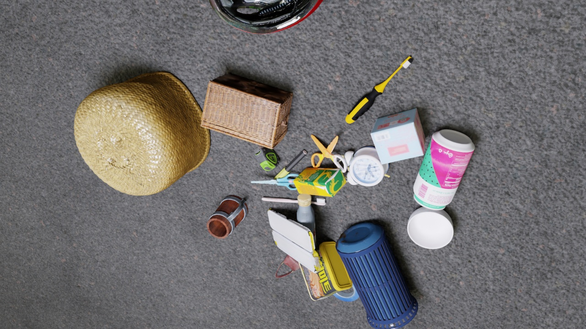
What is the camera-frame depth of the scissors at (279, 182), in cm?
109.7
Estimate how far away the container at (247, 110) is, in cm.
98.9
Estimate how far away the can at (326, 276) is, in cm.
113.5
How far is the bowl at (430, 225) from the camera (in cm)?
100.6
